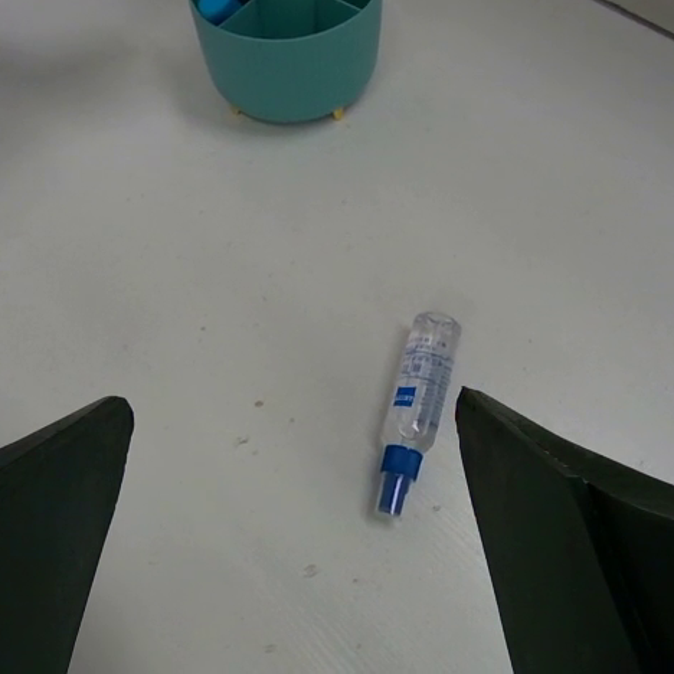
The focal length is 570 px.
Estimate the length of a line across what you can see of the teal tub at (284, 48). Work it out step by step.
Physical size ≈ 13.5 cm
Opposite edges: (203, 54), (376, 54)
Size in pixels = 376 − 203 = 173 px
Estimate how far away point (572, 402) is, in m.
0.366
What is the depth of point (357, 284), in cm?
41.3
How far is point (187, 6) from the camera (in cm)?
56.2
